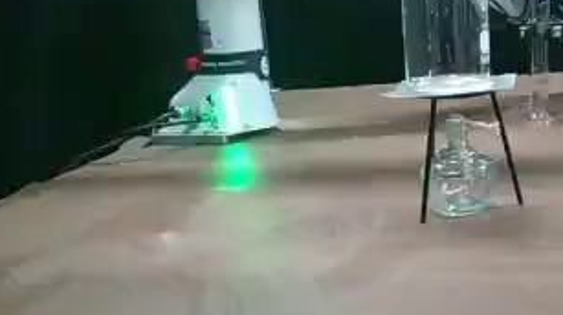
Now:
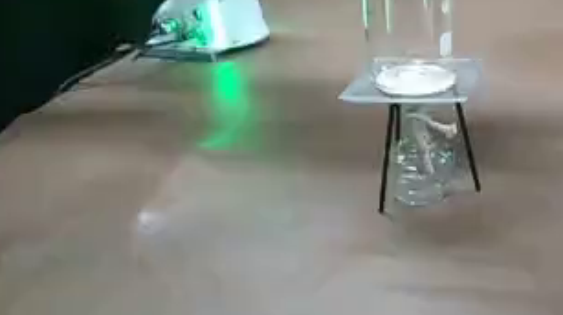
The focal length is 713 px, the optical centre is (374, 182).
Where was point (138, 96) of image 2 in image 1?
[151, 166]
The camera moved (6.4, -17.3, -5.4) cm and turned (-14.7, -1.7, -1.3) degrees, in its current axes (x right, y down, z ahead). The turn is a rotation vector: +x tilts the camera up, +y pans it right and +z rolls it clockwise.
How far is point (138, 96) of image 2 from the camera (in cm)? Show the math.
Match in image 1: (151, 166)
Lens distortion: small
Without the rotation = (151, 166) rotated by (14.7, 1.7, 1.3) degrees = (168, -26)
Shift in y = -26 - 96 = -122 px
Pixels from centre = -26 - 182 = -208 px
Depth = (focal length * move down - pixels from centre * move ahead) / shift = (713 * (-17.3) - (-208) * (-5.4)) / (-122) = (-12334.9 - 1123.2) / (-122) = -13458.1 / (-122) = 110.3 cm
